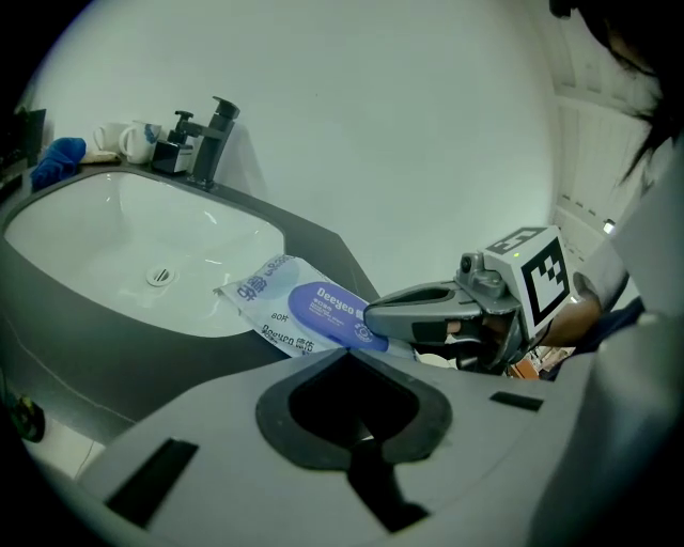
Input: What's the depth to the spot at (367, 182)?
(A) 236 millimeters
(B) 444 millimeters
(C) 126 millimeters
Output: B
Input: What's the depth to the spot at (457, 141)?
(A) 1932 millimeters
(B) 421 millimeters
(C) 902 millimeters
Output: B
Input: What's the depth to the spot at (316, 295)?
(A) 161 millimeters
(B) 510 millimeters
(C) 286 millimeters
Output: A
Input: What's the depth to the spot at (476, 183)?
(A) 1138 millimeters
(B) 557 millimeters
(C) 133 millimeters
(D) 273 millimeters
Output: B
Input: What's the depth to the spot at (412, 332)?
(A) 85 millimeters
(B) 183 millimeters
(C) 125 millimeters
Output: C
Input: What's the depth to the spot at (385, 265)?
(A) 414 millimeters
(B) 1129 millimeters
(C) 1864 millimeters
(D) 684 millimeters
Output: D
